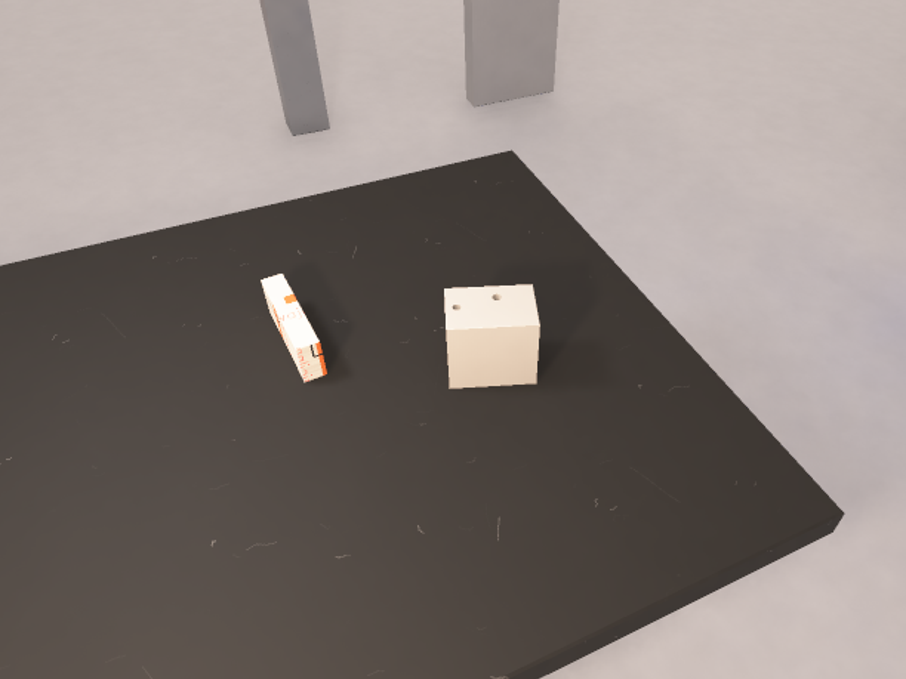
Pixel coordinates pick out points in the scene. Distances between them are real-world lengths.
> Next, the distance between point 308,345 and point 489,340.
14.5 centimeters
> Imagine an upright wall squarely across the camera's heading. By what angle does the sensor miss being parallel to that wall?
44°
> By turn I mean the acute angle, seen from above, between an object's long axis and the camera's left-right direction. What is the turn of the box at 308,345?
64°
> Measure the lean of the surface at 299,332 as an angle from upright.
89°
